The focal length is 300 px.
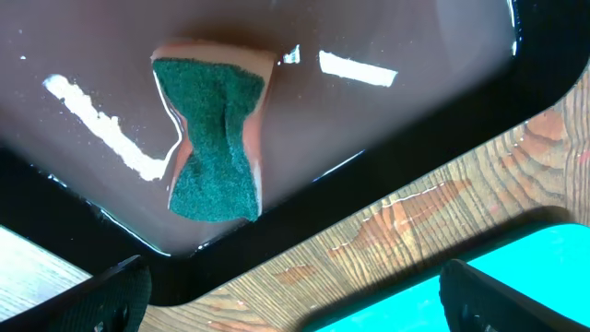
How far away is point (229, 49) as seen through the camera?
0.464 ft

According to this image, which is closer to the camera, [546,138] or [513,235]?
[546,138]

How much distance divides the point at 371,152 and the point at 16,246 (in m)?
0.243

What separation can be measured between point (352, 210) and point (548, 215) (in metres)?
0.206

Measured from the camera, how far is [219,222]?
20.4cm

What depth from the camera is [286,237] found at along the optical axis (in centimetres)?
17.8

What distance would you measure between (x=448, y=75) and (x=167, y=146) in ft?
0.532

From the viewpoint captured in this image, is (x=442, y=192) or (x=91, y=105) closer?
(x=91, y=105)

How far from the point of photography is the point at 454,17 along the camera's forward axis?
0.149 metres

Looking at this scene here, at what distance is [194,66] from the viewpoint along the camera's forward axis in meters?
0.119

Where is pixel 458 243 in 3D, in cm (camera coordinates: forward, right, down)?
(25.8, 14.1, 6.6)

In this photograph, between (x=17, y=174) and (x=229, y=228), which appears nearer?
(x=17, y=174)

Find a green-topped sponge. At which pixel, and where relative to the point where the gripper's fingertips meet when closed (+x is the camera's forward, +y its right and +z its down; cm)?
(217, 138), offset (3.9, -3.4, -4.6)

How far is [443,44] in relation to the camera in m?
0.156

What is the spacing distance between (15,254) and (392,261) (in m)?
0.282

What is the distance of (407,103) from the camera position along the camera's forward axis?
172 millimetres

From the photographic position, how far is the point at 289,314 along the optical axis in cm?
28.3

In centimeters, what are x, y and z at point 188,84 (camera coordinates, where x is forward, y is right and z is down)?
(12.2, -4.4, -3.4)
